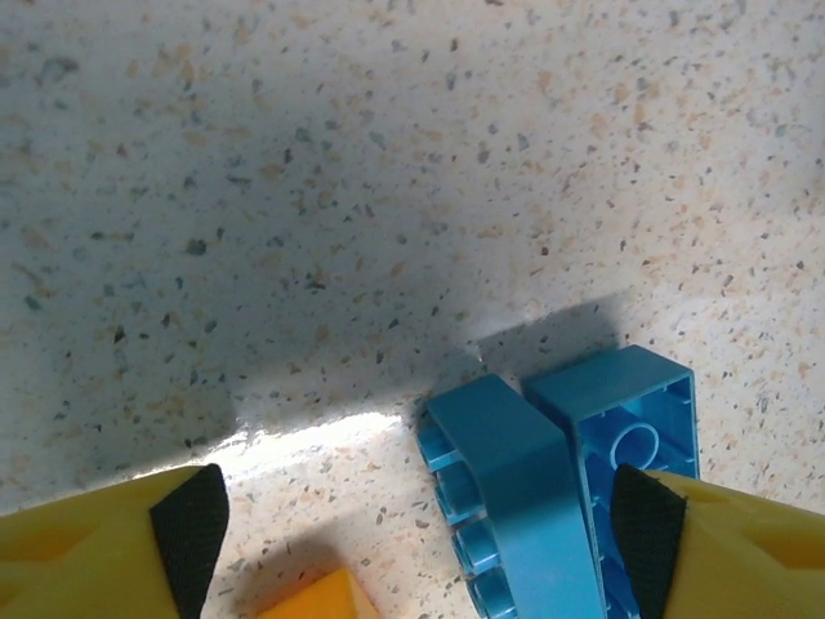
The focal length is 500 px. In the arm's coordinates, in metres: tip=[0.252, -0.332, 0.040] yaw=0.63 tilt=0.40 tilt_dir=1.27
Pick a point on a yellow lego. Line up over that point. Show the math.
Yellow lego: at (337, 596)
Where the gripper would land: (382, 426)
Gap right in the image ≈ -0.013 m
Gap up in the image ≈ -0.037 m
Image right, in the arm's axes = (cos(yaw), sin(yaw)) = (cos(0.63), sin(0.63)) = (0.808, 0.589)
Image up, in the arm's axes = (-sin(yaw), cos(yaw)) = (-0.589, 0.808)
Move = gap right · image right + gap up · image up = -0.013 · (0.808, 0.589) + (-0.037) · (-0.589, 0.808) = (0.011, -0.038) m
Target = tip + move = (0.252, -0.332) + (0.011, -0.038) = (0.263, -0.370) m
Distance to move = √(0.011² + (-0.038)²) = 0.040 m
Lined up before moving (within 0.02 m)? 0.040 ≥ 0.02, so no
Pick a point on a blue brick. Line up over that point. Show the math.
Blue brick: at (496, 457)
Where the gripper would land: (382, 426)
Gap right in the image ≈ 0.016 m
Gap up in the image ≈ 0.006 m (measured parallel to the ground, though from here the point appears below the landing spot)
Image right, in the arm's axes = (cos(yaw), sin(yaw)) = (cos(0.63), sin(0.63)) = (0.808, 0.589)
Image up, in the arm's axes = (-sin(yaw), cos(yaw)) = (-0.589, 0.808)
Move = gap right · image right + gap up · image up = 0.016 · (0.808, 0.589) + 0.006 · (-0.589, 0.808) = (0.009, 0.014) m
Target = tip + move = (0.252, -0.332) + (0.009, 0.014) = (0.261, -0.318) m
Distance to move = √(0.009² + 0.014²) = 0.017 m
Lined up before moving (within 0.02 m)? 0.017 < 0.02, so yes
